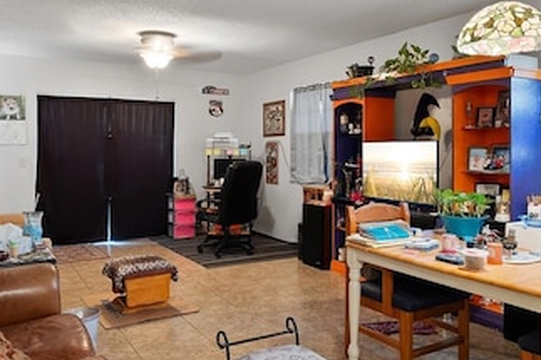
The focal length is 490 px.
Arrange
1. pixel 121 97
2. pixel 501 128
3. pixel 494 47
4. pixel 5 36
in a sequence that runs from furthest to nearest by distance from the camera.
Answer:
pixel 121 97
pixel 5 36
pixel 501 128
pixel 494 47

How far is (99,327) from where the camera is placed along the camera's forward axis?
143 inches

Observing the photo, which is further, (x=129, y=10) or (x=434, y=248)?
(x=129, y=10)

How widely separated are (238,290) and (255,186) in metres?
1.75

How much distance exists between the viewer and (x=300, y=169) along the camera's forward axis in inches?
256

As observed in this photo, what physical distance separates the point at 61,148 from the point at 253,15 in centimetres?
365

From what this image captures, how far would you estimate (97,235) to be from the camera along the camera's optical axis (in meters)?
6.95

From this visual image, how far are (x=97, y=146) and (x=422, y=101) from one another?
14.7 ft

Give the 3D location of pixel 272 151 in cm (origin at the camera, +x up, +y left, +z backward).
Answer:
(43, -3, -721)

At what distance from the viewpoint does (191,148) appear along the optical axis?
7539mm

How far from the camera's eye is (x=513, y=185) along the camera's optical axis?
3.52m

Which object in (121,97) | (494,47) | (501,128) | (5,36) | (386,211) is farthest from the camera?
(121,97)

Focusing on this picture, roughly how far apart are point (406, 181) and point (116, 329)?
277 centimetres

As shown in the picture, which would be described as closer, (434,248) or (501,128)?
(434,248)

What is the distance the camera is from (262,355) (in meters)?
1.86

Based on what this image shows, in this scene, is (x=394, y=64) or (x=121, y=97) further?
(x=121, y=97)

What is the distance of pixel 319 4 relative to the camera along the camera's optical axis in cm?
403

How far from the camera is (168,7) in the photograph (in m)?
4.13

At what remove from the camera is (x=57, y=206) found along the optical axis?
263 inches

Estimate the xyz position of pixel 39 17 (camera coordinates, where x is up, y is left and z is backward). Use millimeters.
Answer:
(1501, 2121, -4471)

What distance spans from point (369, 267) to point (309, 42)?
3.22 m

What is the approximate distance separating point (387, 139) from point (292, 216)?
7.20 feet

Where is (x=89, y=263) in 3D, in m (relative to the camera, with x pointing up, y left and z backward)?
(-0.95, 2.07, -5.68)
